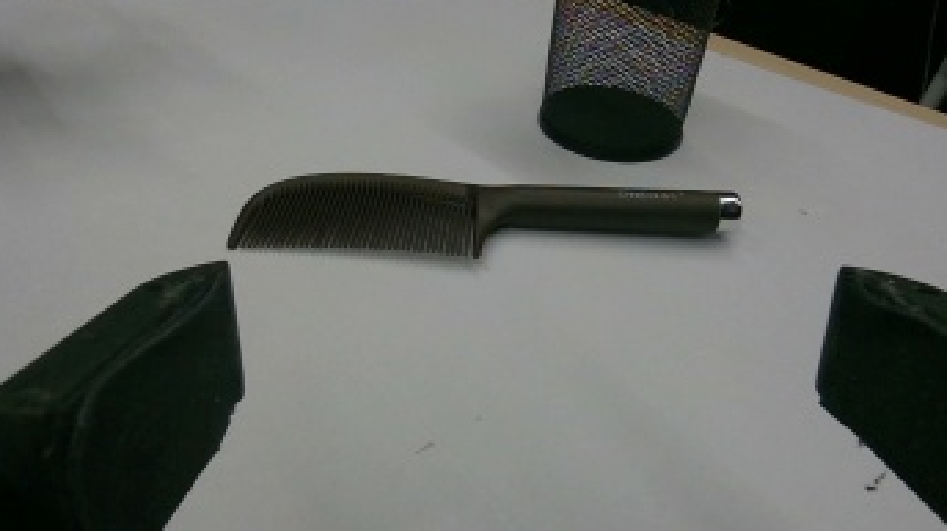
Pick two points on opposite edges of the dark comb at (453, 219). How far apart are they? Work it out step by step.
Actual size ≈ 20.9 cm
Endpoints: (239, 209), (715, 232)
Size in the image = sqrt((715 - 239)^2 + (232 - 209)^2) = 477 px
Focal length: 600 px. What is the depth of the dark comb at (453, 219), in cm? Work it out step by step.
Distance from the camera = focal length * actual size / size in the image = 600 * 20.9 / 477 = 26.3 cm
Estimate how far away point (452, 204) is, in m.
0.263
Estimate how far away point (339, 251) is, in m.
0.252
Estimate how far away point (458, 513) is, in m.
0.168
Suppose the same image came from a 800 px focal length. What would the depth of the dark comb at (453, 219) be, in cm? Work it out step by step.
Distance from the camera = focal length * actual size / size in the image = 800 * 20.9 / 477 = 35.1 cm
